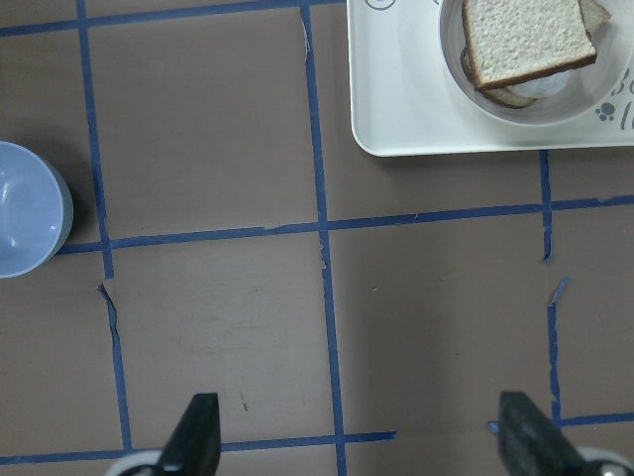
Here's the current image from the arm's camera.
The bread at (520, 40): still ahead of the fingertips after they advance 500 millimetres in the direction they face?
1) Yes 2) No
2
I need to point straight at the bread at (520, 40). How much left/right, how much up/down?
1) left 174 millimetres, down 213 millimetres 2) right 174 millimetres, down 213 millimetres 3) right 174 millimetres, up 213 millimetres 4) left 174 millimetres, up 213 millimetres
3
